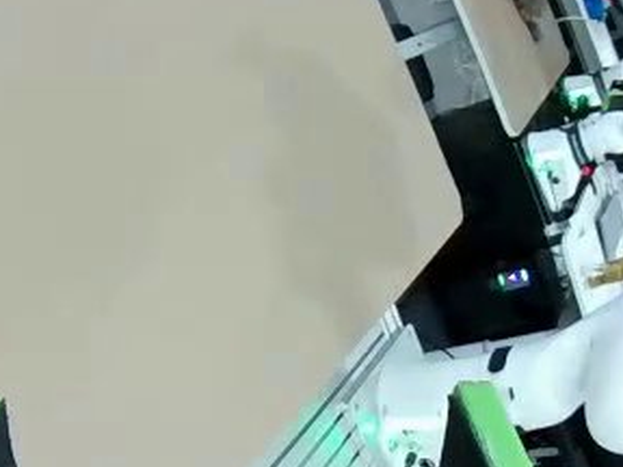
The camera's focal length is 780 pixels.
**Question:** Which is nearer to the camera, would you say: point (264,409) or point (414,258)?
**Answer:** Point (264,409).

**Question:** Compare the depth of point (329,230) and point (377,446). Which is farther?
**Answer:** Point (377,446).

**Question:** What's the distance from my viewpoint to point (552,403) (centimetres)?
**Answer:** 95.4 cm.

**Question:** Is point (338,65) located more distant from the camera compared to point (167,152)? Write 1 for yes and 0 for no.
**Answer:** 1

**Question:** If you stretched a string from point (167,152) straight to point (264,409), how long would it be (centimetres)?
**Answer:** 22.9 cm.

